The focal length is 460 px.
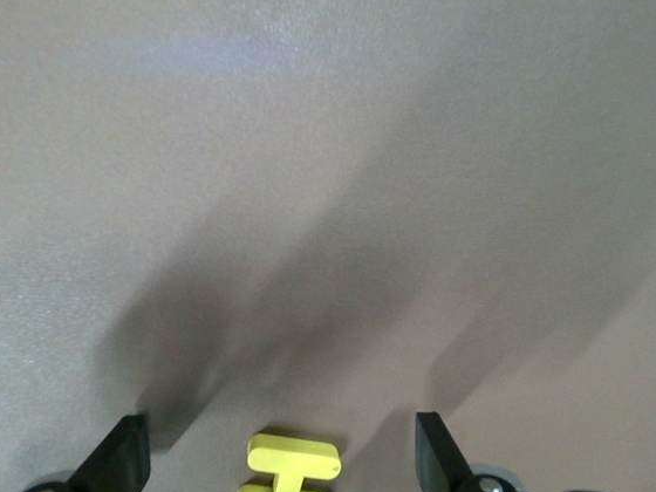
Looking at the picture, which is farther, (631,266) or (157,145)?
(631,266)

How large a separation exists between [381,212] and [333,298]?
3.1cm

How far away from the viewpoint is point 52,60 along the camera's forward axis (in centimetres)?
12.1

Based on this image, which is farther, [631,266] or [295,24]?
[631,266]

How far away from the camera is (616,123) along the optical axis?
0.148 meters

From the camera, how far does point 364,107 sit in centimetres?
13.6

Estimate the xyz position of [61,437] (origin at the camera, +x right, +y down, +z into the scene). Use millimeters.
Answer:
(-87, 62, 142)

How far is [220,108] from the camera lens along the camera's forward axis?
0.130 m

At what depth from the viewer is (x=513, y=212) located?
5.87 inches

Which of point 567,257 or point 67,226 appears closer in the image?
point 67,226

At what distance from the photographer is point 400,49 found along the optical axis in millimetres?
134

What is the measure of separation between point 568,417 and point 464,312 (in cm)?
6.1

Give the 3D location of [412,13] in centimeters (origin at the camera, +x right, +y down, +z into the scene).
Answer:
(2.5, -6.7, 13.3)

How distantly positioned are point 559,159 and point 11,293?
0.175 m

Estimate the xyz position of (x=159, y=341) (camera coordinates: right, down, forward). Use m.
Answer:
(-0.053, 0.030, 0.140)

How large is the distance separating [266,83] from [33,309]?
97 mm

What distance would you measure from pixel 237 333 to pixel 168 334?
2.2 cm

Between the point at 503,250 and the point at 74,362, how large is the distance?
14.2 cm

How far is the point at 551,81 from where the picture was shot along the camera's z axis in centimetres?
14.3

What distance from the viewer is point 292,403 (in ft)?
0.496

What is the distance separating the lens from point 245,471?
0.153 meters
